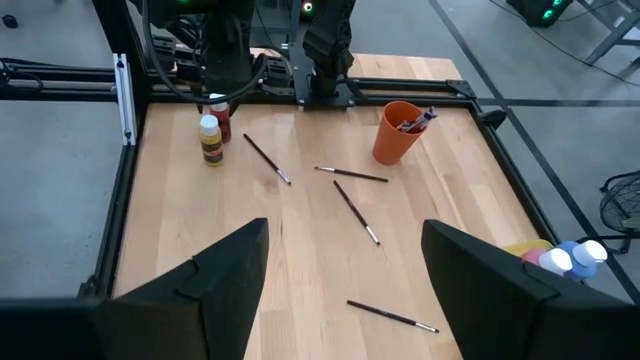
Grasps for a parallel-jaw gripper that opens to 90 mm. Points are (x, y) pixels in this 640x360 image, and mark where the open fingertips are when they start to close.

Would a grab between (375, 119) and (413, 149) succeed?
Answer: Yes

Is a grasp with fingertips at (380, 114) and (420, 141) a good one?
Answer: Yes

